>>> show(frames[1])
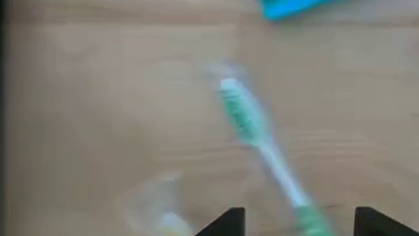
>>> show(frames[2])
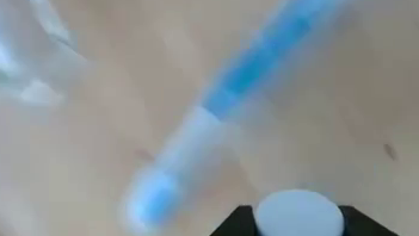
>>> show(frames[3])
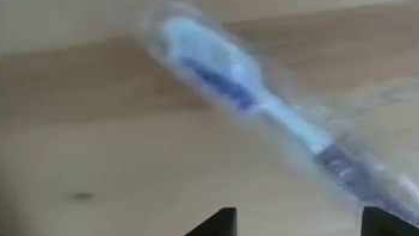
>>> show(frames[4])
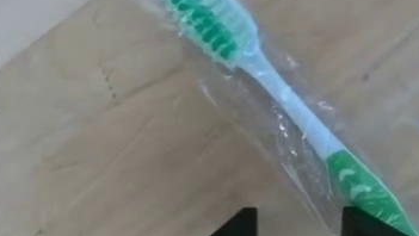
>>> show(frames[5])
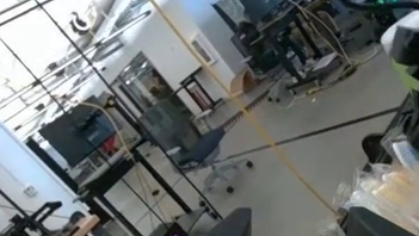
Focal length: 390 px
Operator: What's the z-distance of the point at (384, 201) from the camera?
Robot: The z-distance from the camera to the point at (384, 201) is 33.9 cm.
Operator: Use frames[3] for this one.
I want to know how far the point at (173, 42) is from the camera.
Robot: The point at (173, 42) has a depth from the camera of 11.6 cm.
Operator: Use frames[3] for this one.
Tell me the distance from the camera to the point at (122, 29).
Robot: The distance between the camera and the point at (122, 29) comes out to 11.5 cm.
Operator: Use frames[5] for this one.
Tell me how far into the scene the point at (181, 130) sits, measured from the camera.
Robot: Relative to the camera, the point at (181, 130) sits at a depth of 388.1 cm.
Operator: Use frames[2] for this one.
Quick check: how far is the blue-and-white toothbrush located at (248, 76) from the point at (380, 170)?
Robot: As the crow flies, the blue-and-white toothbrush located at (248, 76) to the point at (380, 170) is 5.9 cm.
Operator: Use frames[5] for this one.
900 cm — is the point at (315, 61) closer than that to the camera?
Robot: Yes.
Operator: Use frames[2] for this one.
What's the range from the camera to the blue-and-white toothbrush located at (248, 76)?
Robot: The range from the camera to the blue-and-white toothbrush located at (248, 76) is 14.4 cm.
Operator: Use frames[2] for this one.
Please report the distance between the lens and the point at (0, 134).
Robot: The camera depth at the point at (0, 134) is 22.4 cm.
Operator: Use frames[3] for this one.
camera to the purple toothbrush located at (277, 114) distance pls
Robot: The purple toothbrush located at (277, 114) has a depth from the camera of 12.8 cm.
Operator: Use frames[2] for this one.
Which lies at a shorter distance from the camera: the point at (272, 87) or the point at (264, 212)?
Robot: Comparing how far the point at (272, 87) and the point at (264, 212) are from the camera, the nearer is the point at (264, 212).
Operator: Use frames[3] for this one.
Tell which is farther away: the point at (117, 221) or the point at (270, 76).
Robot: Between the point at (270, 76) and the point at (117, 221), the one that lies farther from the camera is the point at (117, 221).
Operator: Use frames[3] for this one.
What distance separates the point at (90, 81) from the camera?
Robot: The point at (90, 81) sits 12.3 cm from the camera.
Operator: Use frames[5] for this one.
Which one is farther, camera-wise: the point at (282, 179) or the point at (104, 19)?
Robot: For the point at (282, 179) versus the point at (104, 19), the deeper object is the point at (104, 19).
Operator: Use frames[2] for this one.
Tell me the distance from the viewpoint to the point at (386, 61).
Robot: From where the picture was taken, the point at (386, 61) is about 11.9 cm away.
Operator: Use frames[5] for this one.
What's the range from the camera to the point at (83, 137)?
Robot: The z-distance from the camera to the point at (83, 137) is 306.0 cm.
